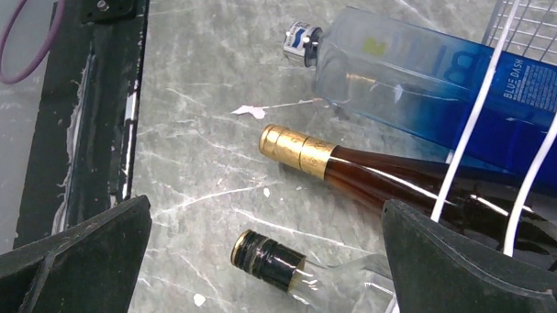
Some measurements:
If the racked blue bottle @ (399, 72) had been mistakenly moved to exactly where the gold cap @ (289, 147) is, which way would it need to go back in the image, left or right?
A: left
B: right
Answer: B
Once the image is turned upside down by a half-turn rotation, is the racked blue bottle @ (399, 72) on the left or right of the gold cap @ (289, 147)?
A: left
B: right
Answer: A
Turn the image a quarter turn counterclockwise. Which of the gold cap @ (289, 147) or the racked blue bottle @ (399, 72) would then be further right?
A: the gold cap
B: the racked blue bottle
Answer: A
